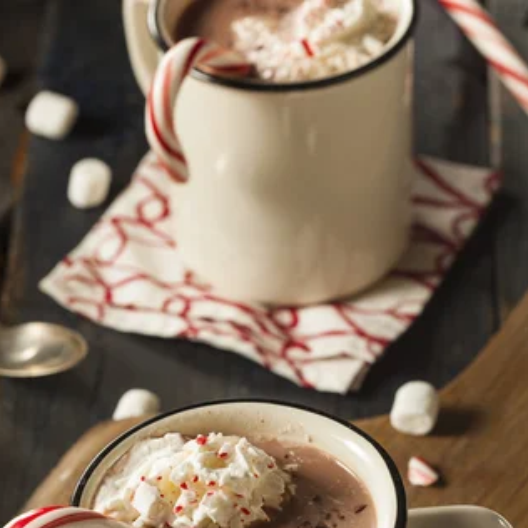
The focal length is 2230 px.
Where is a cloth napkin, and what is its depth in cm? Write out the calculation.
Location: (254, 331)
Opposite edges: (44, 291), (448, 268)
Apparent span = √((448 - 44)² + (291 - 268)²) = 405 px
Real span ≈ 14.3 cm
Distance = focal length × real span / apparent span = 2230 × 14.3 / 405 = 78.7 cm
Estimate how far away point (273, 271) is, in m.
0.767
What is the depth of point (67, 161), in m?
0.853
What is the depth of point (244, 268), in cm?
77.0
